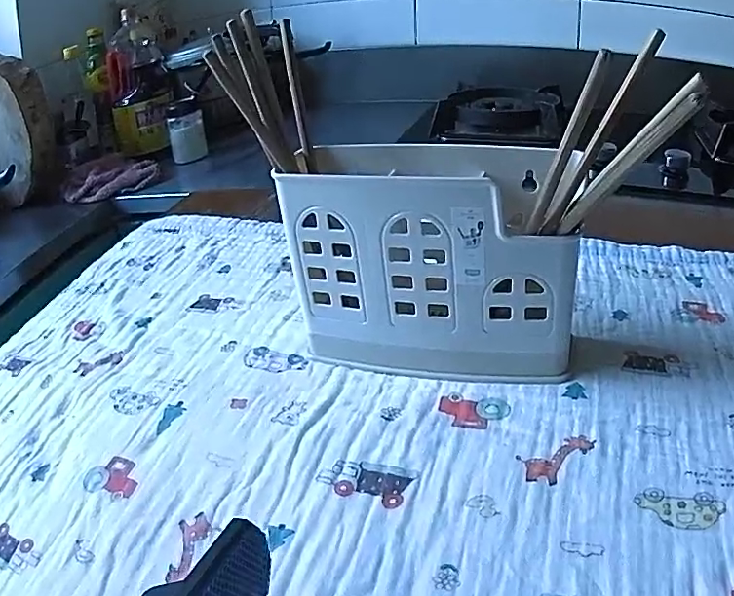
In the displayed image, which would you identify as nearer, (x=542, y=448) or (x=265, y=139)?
(x=542, y=448)

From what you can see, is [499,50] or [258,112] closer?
[258,112]

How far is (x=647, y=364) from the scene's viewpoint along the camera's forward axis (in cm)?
38.7

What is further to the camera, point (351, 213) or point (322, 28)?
point (322, 28)

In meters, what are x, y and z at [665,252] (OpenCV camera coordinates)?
(0.281, -0.048, 0.522)

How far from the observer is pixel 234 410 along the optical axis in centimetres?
39.7

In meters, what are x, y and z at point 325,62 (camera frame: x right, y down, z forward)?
(-0.108, -0.501, 1.222)

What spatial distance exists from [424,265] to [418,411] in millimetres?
92

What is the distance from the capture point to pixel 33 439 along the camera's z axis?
401 millimetres

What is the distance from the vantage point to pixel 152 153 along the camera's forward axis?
1055mm

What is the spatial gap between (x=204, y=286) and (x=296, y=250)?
204 millimetres

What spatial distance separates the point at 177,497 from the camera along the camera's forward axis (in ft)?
1.105

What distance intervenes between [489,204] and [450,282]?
58 mm

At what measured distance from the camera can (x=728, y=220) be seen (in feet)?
1.934

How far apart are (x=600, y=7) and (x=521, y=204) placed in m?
0.863

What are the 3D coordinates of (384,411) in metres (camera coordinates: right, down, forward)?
(0.010, 0.072, 0.378)

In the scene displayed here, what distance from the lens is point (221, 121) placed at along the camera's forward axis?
115.5cm

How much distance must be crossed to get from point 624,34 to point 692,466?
0.990 metres

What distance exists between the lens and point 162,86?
1.033m

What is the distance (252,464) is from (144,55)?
0.920 m

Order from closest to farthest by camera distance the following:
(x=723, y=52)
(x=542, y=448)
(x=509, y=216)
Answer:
(x=542, y=448) → (x=509, y=216) → (x=723, y=52)

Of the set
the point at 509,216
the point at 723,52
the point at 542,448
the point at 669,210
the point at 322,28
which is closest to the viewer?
the point at 542,448

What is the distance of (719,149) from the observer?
77.6 cm
